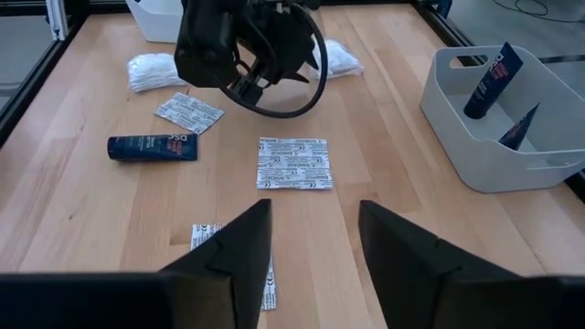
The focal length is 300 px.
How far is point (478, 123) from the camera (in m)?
0.429
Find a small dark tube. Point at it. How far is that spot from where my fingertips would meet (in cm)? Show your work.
Where the fingertips would meet: at (319, 214), depth ≈ 10.9 cm
Small dark tube: at (157, 147), depth ≈ 36.9 cm
Ahead = object depth - fingertip depth = 36.9 - 10.9 = 26.0 cm
Right of the fingertips ≈ -17.5 cm
Down from the fingertips ≈ -3.9 cm
Straight-line distance = √(ahead² + right² + down²) = √(26.0² + (-17.5)² + (-3.9)²) = 31.6 cm
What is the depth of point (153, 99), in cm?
45.2
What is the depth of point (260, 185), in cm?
35.5
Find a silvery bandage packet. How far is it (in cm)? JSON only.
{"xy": [186, 111], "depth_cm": 43.5}
